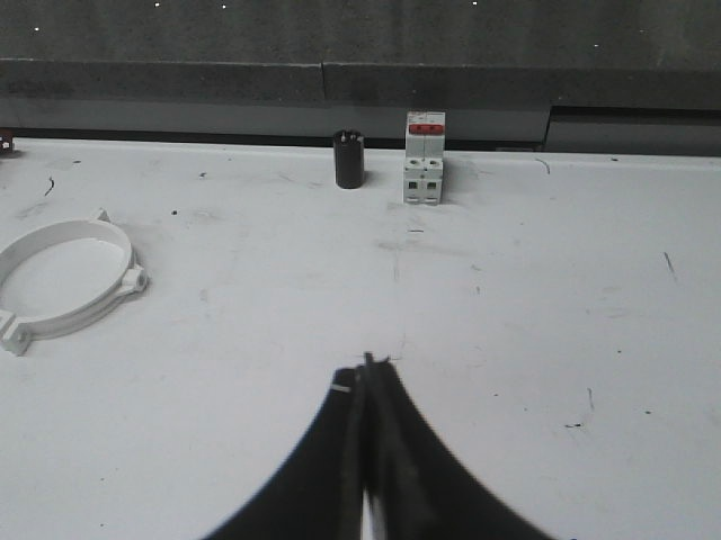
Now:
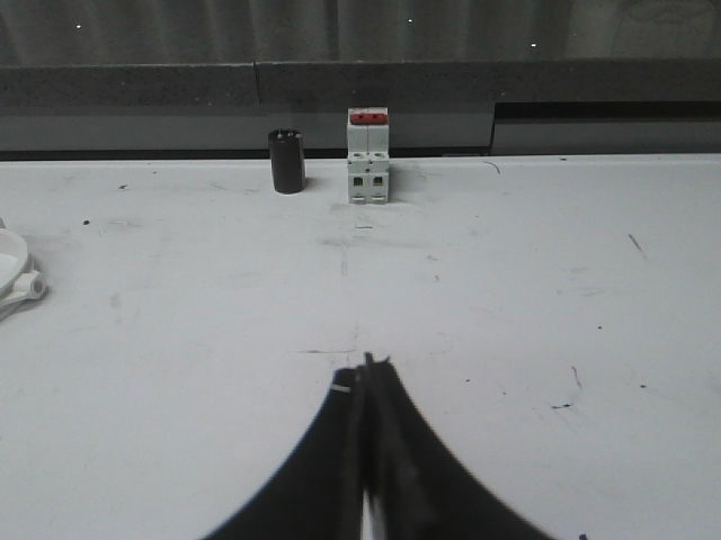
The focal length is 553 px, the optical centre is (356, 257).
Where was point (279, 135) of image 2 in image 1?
[343, 137]
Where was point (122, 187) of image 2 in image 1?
[202, 175]
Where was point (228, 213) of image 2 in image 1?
[295, 208]
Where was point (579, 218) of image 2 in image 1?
[620, 231]
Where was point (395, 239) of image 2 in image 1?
[444, 244]
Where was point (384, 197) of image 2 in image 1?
[436, 199]
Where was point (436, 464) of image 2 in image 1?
on the gripper
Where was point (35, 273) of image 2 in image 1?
[139, 269]
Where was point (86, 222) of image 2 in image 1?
[174, 212]
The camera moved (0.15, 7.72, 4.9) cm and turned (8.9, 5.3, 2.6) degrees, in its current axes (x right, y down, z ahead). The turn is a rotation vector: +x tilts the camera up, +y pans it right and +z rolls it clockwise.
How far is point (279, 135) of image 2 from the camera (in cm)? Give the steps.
Match in image 1: (343, 137)
Lens distortion: small
With the camera's turn undone = (343, 137) rotated by (-8.9, -5.3, -2.6) degrees = (289, 226)
Disparity in y = 226 - 135 = 91 px
Pixels from centre = 226 - 257 = -31 px
Depth = (focal length * move down - pixels from centre * move ahead) / disparity = (553 * 7.72 - (-31) * 4.9) / 91 = (4269.16 - (-151.9)) / 91 = 4421.06 / 91 = 48.6 cm
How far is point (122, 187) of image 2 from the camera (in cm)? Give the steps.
Match in image 1: (202, 175)
Lens distortion: small
With the camera's turn undone = (202, 175) rotated by (-8.9, -5.3, -2.6) degrees = (145, 269)
Disparity in y = 269 - 187 = 82 px
Pixels from centre = 269 - 257 = 12 px
Depth = (focal length * move down - pixels from centre * move ahead) / disparity = (553 * 7.72 - 12 * 4.9) / 82 = (4269.16 - 58.8) / 82 = 4210.36 / 82 = 51.3 cm
